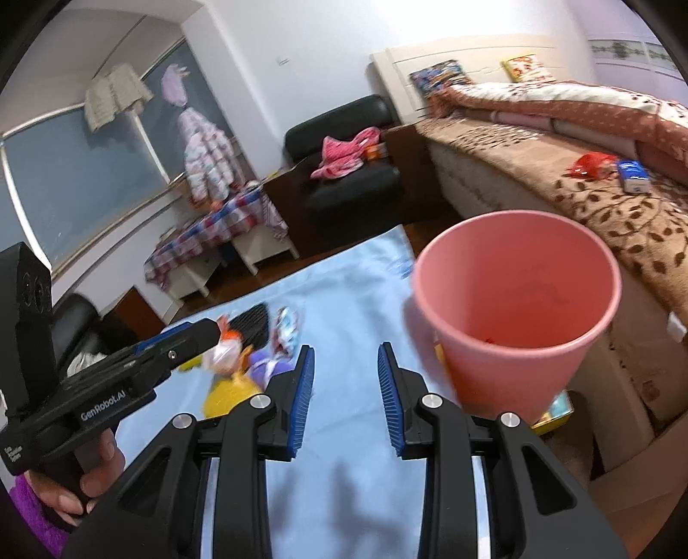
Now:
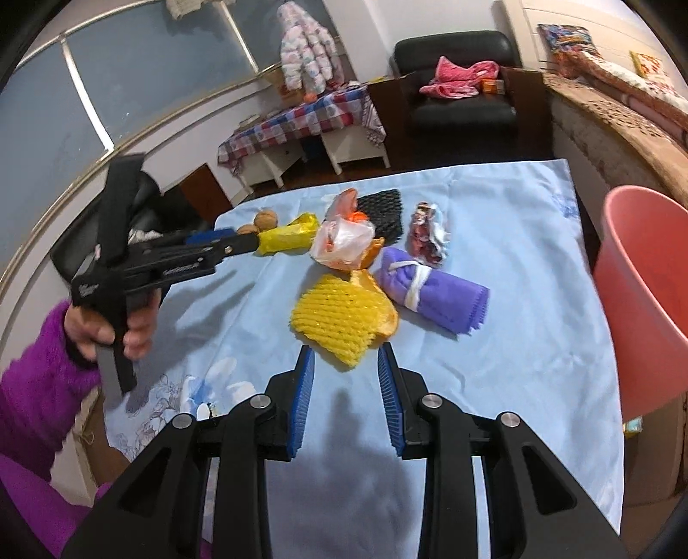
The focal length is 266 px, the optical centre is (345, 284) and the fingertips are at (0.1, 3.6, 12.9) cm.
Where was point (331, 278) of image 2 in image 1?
[221, 382]
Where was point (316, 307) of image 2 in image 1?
[214, 404]
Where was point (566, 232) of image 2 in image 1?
[391, 297]
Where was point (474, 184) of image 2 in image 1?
[320, 281]
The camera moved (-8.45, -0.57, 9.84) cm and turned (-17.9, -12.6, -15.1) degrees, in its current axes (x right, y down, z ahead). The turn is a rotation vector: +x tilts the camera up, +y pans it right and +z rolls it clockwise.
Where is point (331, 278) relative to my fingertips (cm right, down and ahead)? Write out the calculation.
Same point in image 1: (221, 382)
Lens distortion: too large to triangulate
Estimated depth: about 22.9 cm
Right of the camera = (x - centre x) * depth / focal length = (331 - 345) * 22.9 / 266 = -1.2 cm
Down from the camera = (y - centre y) * depth / focal length = (278 - 284) * 22.9 / 266 = -0.5 cm
Offset = (right, down, depth) - fingertips = (-1.2, -0.5, 22.9) - (0.1, 3.6, 12.9) = (-1.3, -4.1, 10.0) cm
Would the fingertips close on that exact spot? no
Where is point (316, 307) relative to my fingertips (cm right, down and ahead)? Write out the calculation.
Same point in image 1: (214, 404)
Lens distortion: too large to triangulate
Estimated depth: about 21.3 cm
Right of the camera = (x - centre x) * depth / focal length = (316 - 345) * 21.3 / 266 = -2.3 cm
Down from the camera = (y - centre y) * depth / focal length = (307 - 284) * 21.3 / 266 = 1.8 cm
Offset = (right, down, depth) - fingertips = (-2.3, 1.8, 21.3) - (0.1, 3.6, 12.9) = (-2.4, -1.8, 8.4) cm
Would the fingertips close on that exact spot? no
